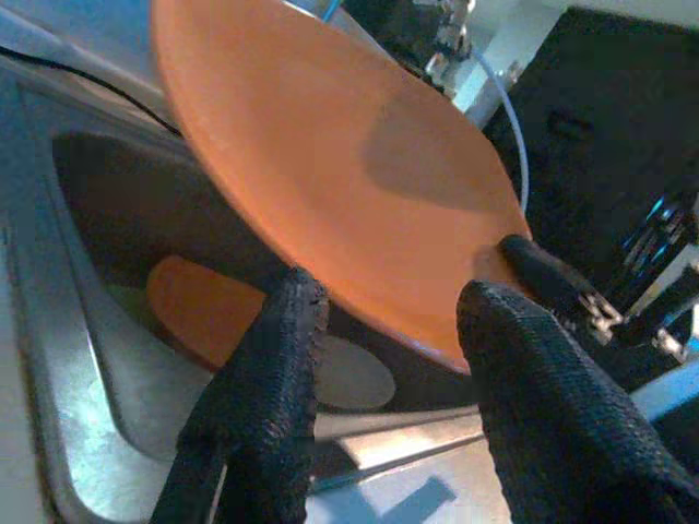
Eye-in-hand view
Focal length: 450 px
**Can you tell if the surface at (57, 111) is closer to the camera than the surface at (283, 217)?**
No

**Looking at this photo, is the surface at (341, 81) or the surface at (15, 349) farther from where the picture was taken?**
The surface at (341, 81)

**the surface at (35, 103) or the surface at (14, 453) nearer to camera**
The surface at (14, 453)

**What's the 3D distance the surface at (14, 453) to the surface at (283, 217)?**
About 10.8 centimeters

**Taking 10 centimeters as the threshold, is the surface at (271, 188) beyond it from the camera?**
Yes

